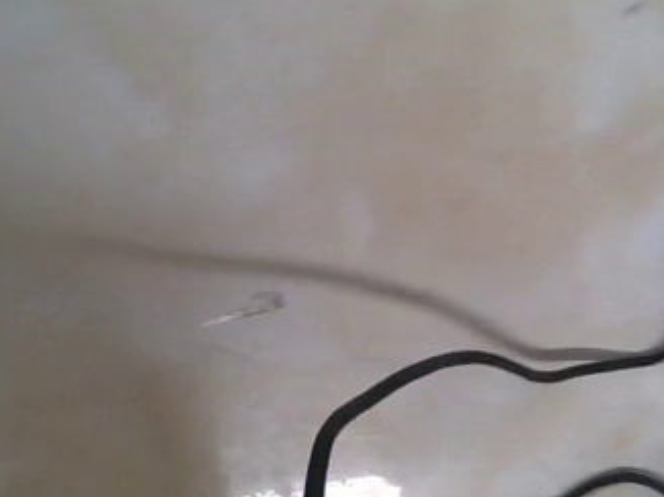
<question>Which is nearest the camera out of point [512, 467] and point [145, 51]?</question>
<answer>Point [145, 51] is nearer.</answer>
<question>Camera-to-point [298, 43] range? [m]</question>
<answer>Roughly 0.102 m.</answer>
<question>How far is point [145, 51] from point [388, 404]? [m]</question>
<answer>~0.058 m</answer>
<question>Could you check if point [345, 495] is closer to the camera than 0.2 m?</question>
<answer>Yes.</answer>
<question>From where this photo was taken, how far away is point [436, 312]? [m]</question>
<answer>Looks like 0.117 m.</answer>
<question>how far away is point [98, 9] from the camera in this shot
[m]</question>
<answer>0.091 m.</answer>
